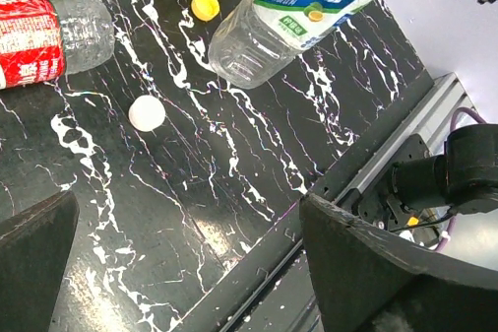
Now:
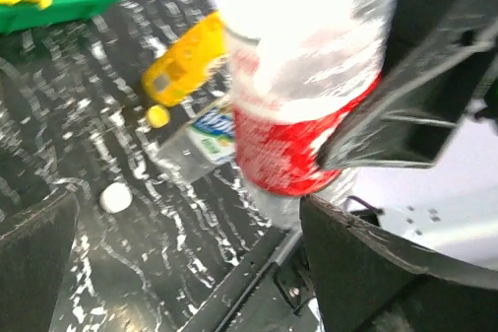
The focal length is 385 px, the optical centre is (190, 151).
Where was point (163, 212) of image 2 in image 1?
[212, 129]
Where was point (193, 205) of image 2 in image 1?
[251, 119]
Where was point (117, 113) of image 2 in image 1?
[150, 5]
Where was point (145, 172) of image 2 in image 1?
[186, 81]
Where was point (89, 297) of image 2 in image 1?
[113, 233]
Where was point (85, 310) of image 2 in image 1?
[108, 250]
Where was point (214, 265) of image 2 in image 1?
[275, 193]
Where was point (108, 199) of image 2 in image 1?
[139, 115]
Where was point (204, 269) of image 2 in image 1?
[262, 199]
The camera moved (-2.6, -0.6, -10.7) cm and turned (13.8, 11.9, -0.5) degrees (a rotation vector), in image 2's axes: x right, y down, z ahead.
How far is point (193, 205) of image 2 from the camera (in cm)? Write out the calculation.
In image 1: (251, 119)
Lens distortion: small
Corrected for the turn = (251, 119) rotated by (-13.8, -11.9, 0.5) degrees = (170, 213)
Shift in x = 170 − 193 = -23 px
Pixels from centre = 170 − 190 = -20 px
Depth = (focal length × move right − pixels from centre × move ahead) ÷ shift = (385 × (-2.6) − (-20) × (-10.7)) ÷ (-23) = (-1001 − 214) ÷ (-23) = -1215 ÷ (-23) = 52.8 cm
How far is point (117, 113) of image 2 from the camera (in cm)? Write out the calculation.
In image 1: (150, 5)
Lens distortion: small
Corrected for the turn = (150, 5) rotated by (-13.8, -11.9, 0.5) degrees = (72, 100)
Shift in x = 72 − 117 = -45 px
Pixels from centre = 72 − 190 = -118 px
Depth = (focal length × move right − pixels from centre × move ahead) ÷ shift = (385 × (-2.6) − (-118) × (-10.7)) ÷ (-45) = (-1001 − 1262.6) ÷ (-45) = -2263.6 ÷ (-45) = 50.3 cm
